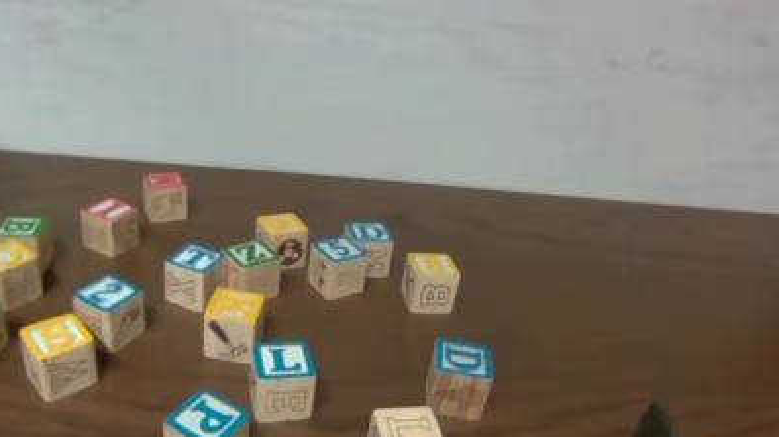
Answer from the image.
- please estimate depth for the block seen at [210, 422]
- Around 28.6 centimetres.
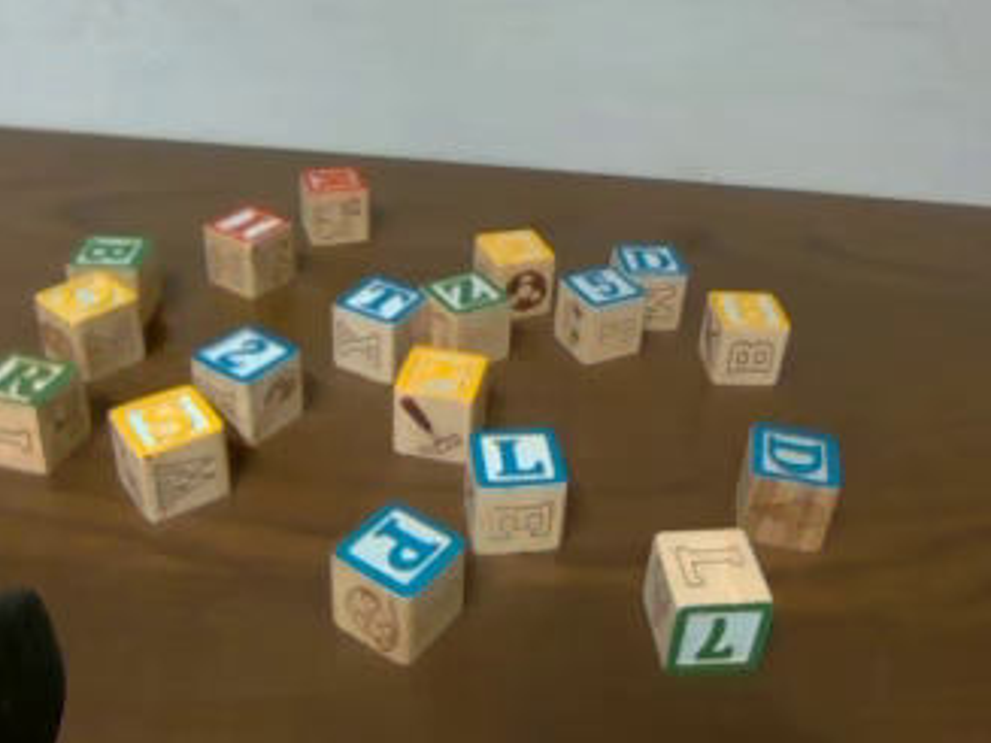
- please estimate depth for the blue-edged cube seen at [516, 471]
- Around 32.3 centimetres.
